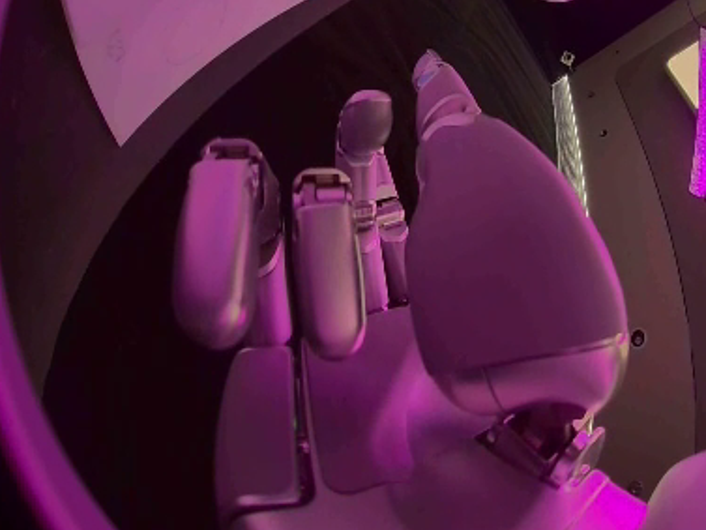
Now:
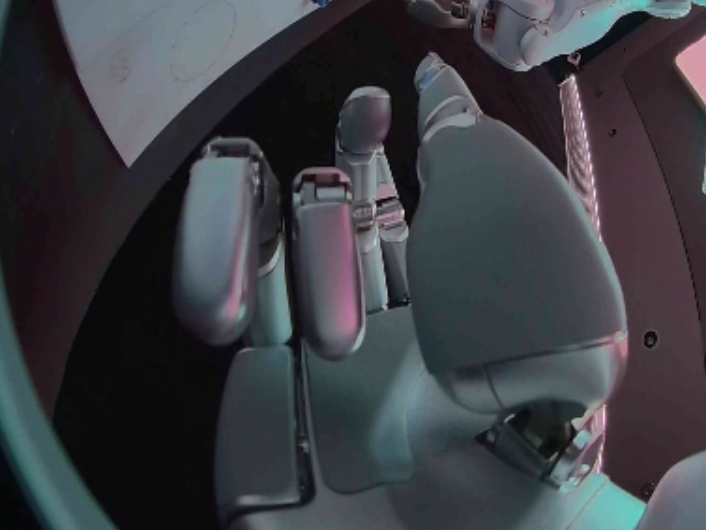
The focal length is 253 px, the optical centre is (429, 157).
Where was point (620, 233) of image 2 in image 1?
[610, 233]
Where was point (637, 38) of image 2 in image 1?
[630, 41]
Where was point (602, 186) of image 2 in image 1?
[592, 187]
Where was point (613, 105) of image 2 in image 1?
[605, 107]
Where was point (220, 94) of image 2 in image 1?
[210, 79]
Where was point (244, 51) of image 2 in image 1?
[234, 37]
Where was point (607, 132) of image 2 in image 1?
[598, 133]
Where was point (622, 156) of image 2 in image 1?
[613, 157]
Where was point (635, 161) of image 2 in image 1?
[626, 163]
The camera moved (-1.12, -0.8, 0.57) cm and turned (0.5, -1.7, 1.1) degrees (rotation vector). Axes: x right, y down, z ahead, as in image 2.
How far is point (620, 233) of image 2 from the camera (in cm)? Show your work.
In image 1: (610, 233)
Lens distortion: too large to triangulate
Depth ≈ 128.0 cm
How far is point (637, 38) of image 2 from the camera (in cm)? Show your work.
In image 1: (630, 41)
Lens distortion: too large to triangulate
Depth ≈ 195.0 cm
